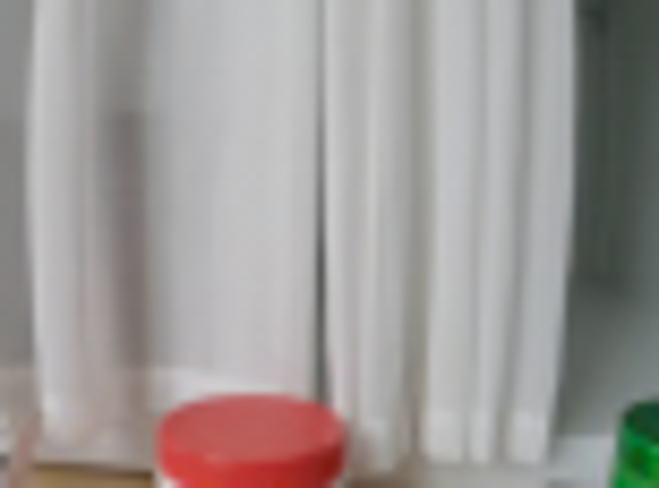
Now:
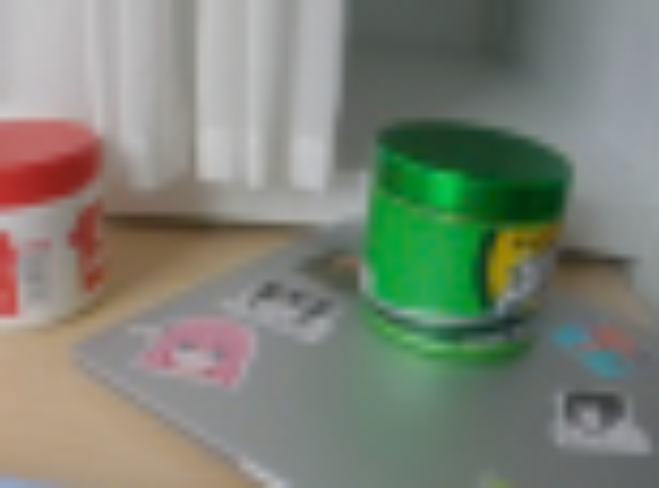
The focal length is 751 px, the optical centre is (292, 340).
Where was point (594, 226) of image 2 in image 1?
out of view
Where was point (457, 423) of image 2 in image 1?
out of view
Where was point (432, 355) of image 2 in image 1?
out of view
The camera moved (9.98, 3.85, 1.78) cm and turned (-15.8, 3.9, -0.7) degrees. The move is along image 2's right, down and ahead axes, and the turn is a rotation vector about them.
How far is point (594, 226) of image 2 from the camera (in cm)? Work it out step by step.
In image 1: out of view, so can't triangulate
Estimated depth ≈ 46.6 cm
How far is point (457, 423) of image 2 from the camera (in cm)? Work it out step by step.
In image 1: out of view, so can't triangulate
Estimated depth ≈ 29.3 cm
